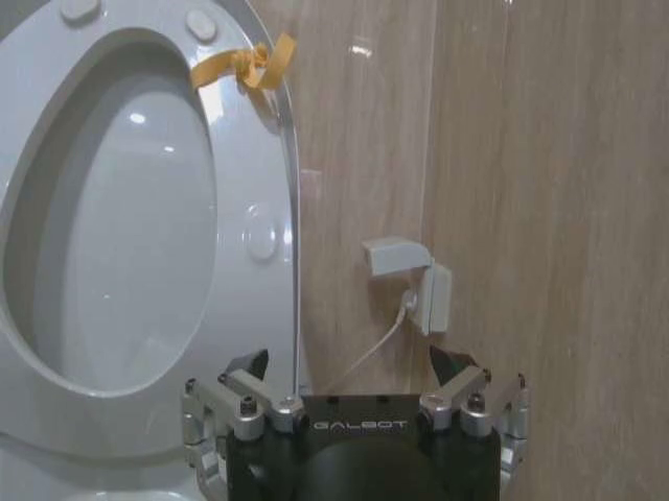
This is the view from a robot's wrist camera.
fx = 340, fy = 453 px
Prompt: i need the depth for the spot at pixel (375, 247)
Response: 621 millimetres

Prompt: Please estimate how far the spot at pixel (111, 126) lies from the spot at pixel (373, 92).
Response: 480 millimetres

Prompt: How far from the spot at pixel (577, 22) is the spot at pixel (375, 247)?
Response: 369 millimetres

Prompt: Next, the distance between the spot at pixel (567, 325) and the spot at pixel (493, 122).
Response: 273 millimetres

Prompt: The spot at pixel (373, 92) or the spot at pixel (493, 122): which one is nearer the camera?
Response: the spot at pixel (493, 122)

